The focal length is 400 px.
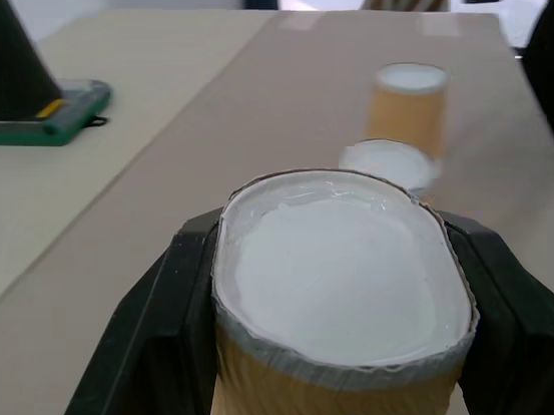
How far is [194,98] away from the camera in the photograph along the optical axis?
1.532 ft

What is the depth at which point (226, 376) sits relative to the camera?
7.0cm

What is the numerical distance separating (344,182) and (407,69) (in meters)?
0.232

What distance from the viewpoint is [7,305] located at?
0.834 ft

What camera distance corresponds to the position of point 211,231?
0.081 m

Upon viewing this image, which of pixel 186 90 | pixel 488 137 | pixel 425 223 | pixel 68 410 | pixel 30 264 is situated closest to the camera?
pixel 68 410

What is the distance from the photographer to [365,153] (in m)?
0.206

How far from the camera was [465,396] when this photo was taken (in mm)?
68

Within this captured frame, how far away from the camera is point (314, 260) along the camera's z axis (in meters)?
0.077

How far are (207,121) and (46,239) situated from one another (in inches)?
7.66

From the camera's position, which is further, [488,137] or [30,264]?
[488,137]

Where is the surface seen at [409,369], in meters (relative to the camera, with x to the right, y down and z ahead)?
(0.020, 0.024, 0.059)

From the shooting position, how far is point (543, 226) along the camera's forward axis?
269 millimetres

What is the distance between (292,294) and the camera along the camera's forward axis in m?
0.070

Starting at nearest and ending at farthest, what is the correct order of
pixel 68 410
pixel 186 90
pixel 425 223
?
1. pixel 68 410
2. pixel 425 223
3. pixel 186 90

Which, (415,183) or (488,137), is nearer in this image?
(415,183)

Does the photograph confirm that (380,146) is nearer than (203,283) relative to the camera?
No

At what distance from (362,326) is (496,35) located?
2.218ft

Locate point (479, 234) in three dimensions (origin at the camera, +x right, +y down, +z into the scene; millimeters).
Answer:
(40, 5, 77)

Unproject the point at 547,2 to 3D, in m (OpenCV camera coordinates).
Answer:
(0.573, -0.435, 0.795)

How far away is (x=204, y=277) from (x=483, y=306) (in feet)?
0.151
